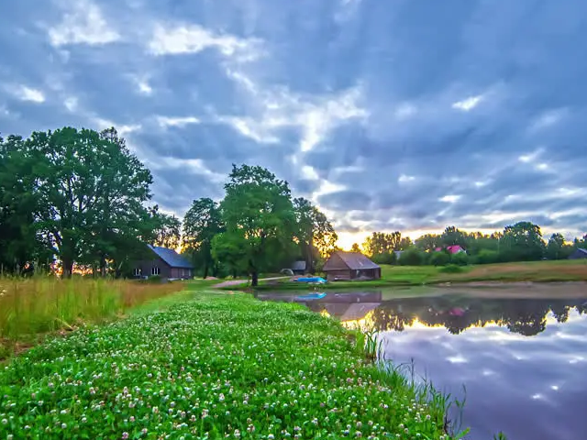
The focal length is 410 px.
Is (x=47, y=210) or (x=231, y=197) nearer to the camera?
(x=47, y=210)

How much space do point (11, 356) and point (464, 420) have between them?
8.87 m

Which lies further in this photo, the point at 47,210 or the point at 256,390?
the point at 47,210

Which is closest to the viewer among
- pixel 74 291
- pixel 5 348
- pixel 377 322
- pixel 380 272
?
pixel 5 348

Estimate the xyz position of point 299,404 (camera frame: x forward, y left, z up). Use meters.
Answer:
(5.88, -0.12, -2.55)

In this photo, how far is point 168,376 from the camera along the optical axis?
7.13m

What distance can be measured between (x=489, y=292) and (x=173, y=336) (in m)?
32.0

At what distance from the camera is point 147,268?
80585 mm

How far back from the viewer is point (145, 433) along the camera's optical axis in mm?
4758

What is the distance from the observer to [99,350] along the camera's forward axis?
921 centimetres

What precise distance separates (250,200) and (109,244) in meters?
18.3

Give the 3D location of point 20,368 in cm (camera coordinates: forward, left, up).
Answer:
(745, 450, -245)

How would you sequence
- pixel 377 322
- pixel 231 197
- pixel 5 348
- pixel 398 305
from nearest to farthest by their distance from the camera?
pixel 5 348
pixel 377 322
pixel 398 305
pixel 231 197

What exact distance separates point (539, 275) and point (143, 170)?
165ft

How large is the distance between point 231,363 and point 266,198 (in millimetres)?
47897

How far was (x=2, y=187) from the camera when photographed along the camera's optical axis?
132 ft

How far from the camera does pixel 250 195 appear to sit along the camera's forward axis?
54422 mm

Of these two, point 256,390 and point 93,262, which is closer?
point 256,390

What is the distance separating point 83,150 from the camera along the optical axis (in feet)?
142

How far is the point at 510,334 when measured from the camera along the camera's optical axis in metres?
14.6

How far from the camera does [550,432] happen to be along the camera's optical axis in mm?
6170

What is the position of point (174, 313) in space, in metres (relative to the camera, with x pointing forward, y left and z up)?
(17.42, 4.70, -3.77)

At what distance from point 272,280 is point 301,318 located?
6200cm
